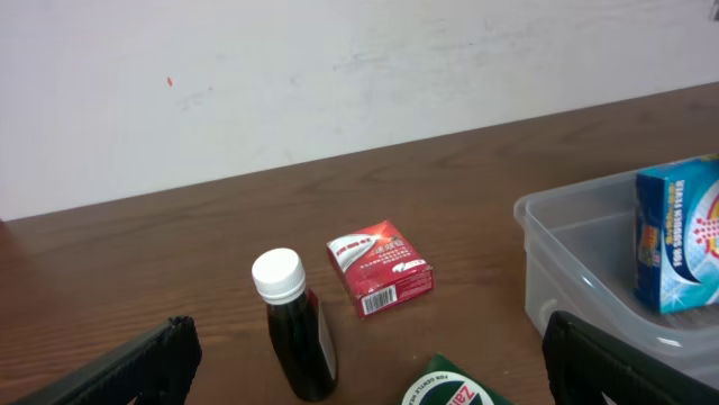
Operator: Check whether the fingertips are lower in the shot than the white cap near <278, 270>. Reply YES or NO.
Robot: YES
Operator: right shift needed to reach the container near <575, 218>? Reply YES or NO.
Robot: YES
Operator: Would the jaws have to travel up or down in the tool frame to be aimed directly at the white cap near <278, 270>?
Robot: down
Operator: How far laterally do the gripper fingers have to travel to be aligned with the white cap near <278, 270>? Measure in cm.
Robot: left: 5.0 cm
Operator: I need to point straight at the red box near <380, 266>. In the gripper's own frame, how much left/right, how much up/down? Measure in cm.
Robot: right: 1.6 cm and down: 11.8 cm
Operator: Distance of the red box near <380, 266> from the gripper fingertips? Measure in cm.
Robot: 22.6 cm
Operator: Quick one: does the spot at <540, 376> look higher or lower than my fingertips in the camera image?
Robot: lower
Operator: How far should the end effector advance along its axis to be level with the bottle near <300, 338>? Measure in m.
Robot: 0.099 m
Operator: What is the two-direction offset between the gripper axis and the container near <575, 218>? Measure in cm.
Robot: right: 15.4 cm and down: 5.2 cm
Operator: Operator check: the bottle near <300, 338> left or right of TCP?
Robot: left
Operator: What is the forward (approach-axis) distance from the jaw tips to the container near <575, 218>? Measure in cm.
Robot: 15.9 cm
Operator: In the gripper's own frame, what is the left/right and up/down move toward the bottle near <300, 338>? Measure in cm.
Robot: left: 3.9 cm and down: 10.6 cm
